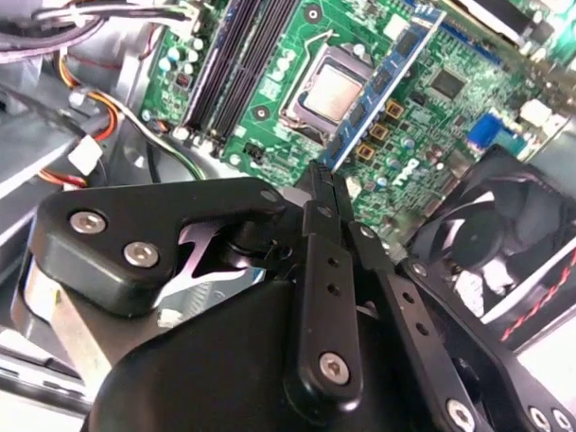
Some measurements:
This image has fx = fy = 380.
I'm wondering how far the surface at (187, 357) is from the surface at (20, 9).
Around 31.1 cm.

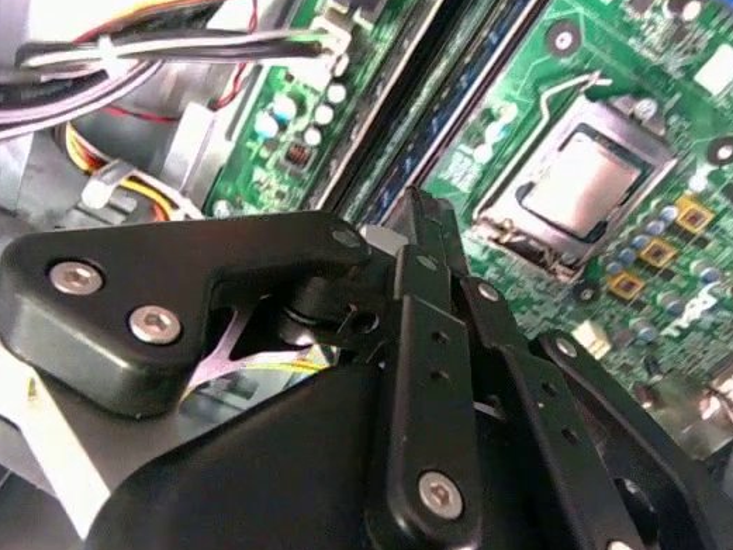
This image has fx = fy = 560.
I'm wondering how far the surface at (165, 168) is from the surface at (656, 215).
Around 19.1 cm.

